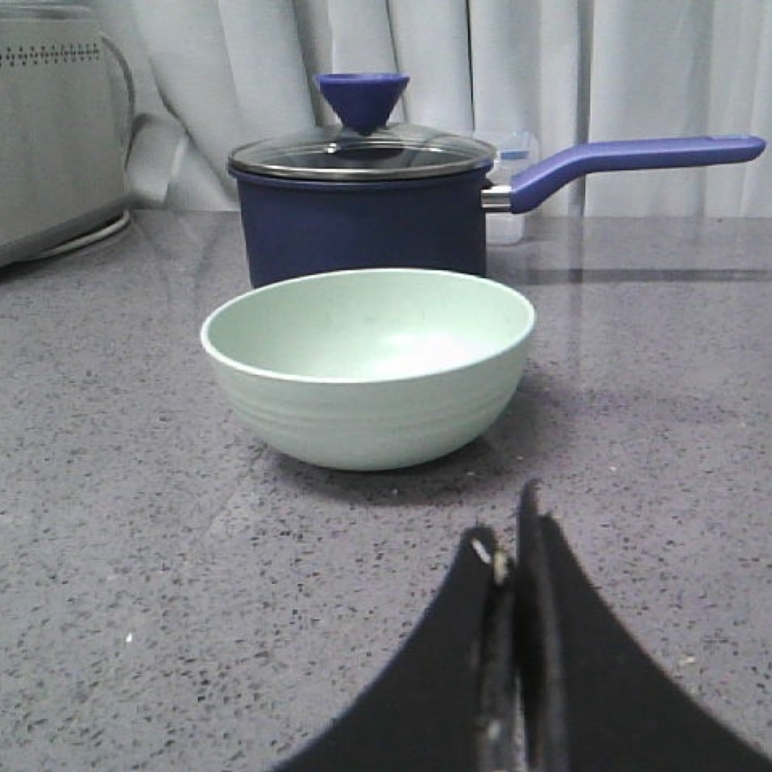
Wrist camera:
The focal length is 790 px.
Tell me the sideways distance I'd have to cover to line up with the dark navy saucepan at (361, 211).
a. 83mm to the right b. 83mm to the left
b
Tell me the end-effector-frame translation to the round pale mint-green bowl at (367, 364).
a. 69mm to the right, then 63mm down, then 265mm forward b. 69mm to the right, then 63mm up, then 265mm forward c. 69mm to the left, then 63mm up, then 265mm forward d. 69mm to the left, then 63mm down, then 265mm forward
d
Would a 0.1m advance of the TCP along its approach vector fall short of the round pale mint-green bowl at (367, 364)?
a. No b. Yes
b
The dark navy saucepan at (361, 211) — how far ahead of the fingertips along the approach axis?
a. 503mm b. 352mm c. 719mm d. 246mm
b
